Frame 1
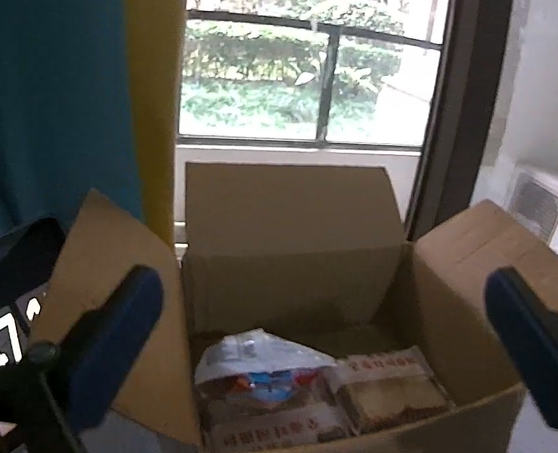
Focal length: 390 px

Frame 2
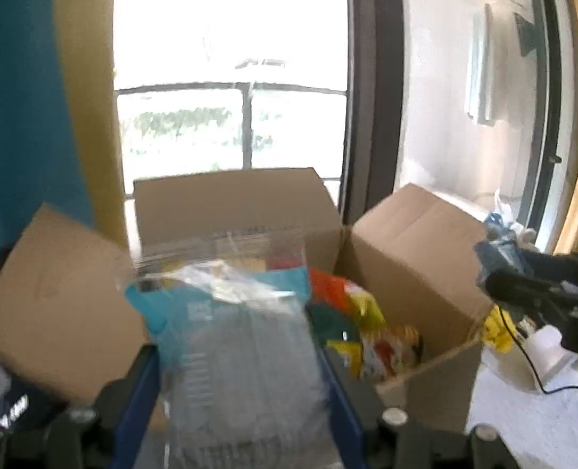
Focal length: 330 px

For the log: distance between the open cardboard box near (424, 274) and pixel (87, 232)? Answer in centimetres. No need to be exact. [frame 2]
The actual distance between the open cardboard box near (424, 274) and pixel (87, 232) is close to 34 centimetres.
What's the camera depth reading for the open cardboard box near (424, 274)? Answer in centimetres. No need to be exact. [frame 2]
From the lens, the open cardboard box near (424, 274) is about 33 centimetres away.
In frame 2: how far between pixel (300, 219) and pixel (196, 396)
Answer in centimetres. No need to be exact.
A string stretched from pixel (300, 219) to pixel (196, 396) would measure 34 centimetres.
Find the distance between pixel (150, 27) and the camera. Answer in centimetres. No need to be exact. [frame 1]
As far as I can tell, pixel (150, 27) is 27 centimetres from the camera.
